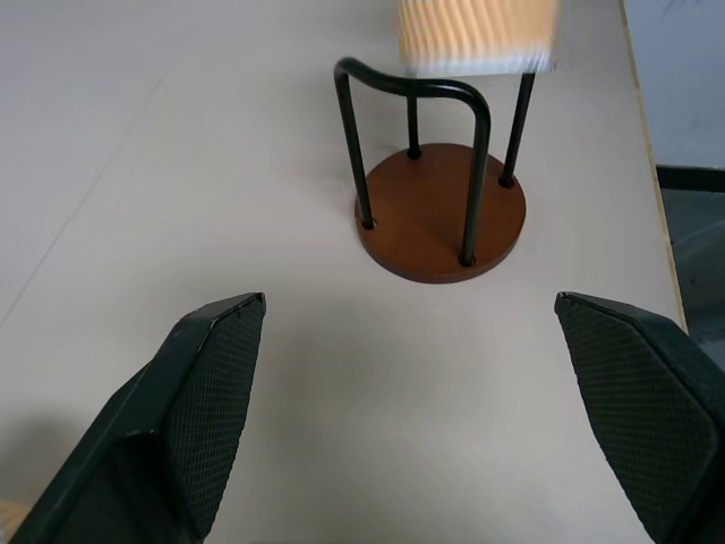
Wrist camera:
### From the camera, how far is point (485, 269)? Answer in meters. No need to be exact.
0.25 metres

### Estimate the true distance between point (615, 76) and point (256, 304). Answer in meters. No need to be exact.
0.34 metres

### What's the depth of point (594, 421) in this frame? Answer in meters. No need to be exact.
0.09 metres

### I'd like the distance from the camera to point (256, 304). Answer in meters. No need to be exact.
0.10 metres

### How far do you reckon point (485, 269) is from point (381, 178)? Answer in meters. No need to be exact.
0.09 metres

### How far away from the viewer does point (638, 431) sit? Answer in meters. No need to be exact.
0.07 metres

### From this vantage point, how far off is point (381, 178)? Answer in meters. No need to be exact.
0.29 metres

